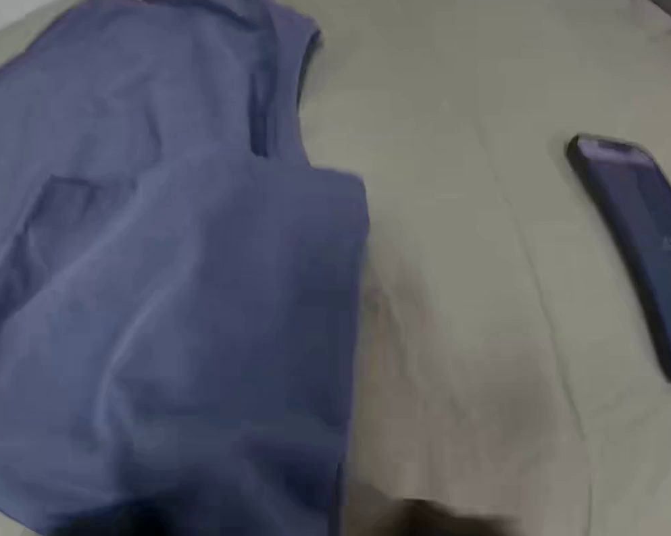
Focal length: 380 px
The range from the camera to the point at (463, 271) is 15.2 centimeters.
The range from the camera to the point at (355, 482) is 10.9 centimeters.
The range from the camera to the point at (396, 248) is 15.7 centimeters.
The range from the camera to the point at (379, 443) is 11.5 centimeters.
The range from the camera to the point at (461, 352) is 13.3 centimeters.
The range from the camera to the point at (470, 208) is 17.0 centimeters.
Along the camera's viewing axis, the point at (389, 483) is 10.8 centimeters out.
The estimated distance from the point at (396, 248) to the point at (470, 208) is 4.3 centimeters.
